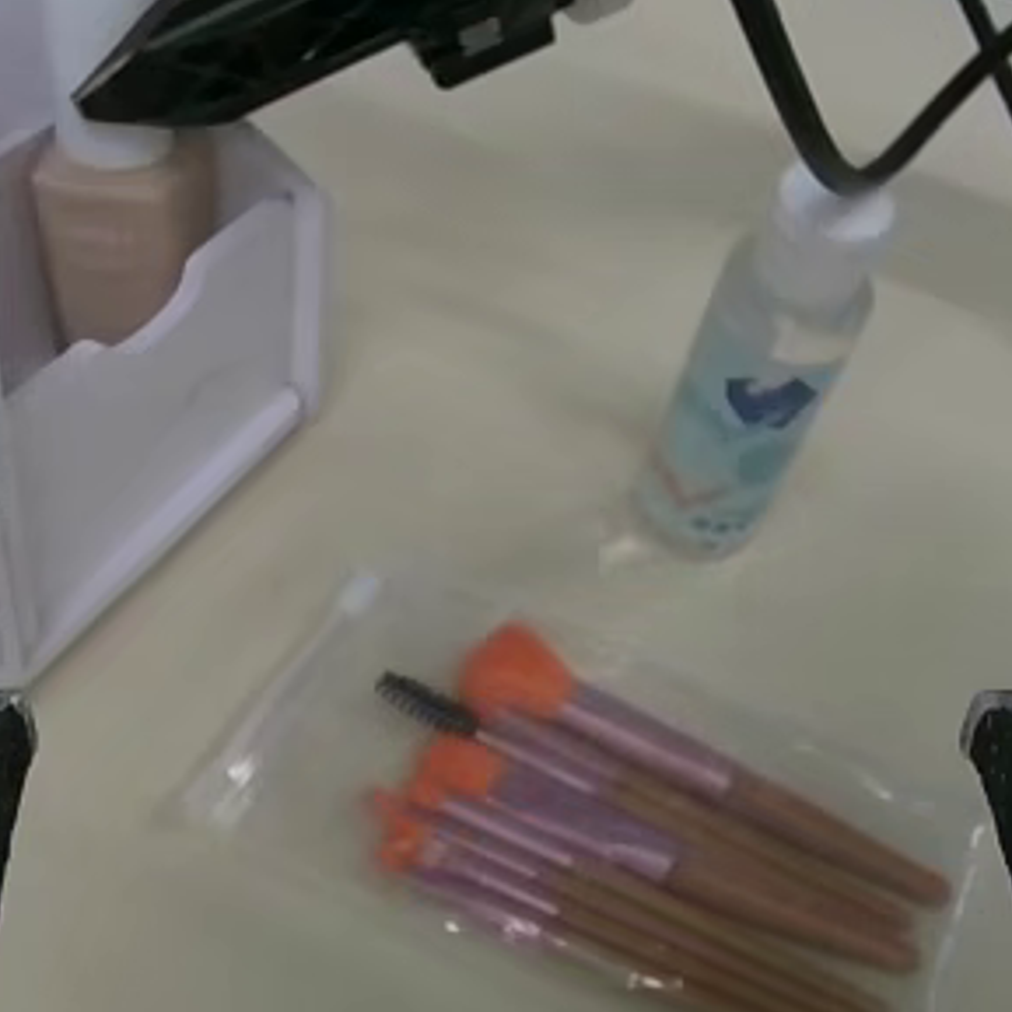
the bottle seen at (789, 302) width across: 3.1 cm
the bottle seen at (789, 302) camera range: 29.0 cm
